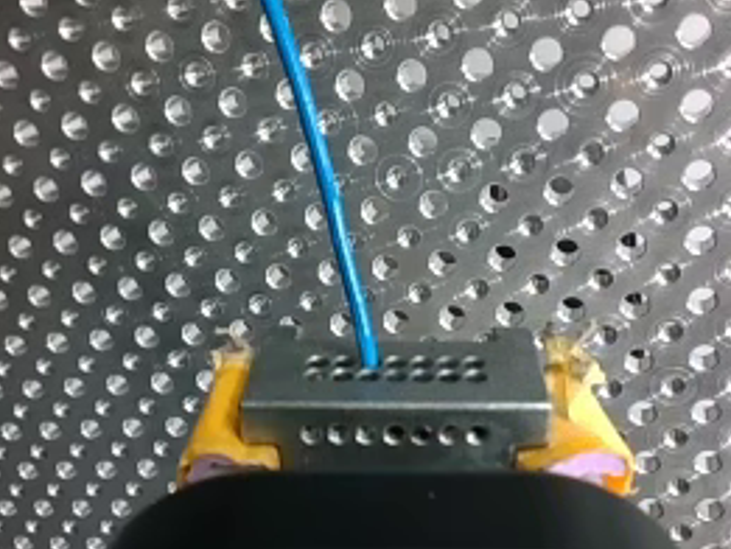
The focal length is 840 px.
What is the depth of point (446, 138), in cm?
26.0
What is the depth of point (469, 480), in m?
0.089
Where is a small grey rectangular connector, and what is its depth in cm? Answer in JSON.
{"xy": [432, 413], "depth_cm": 11.6}
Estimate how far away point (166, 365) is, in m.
0.327
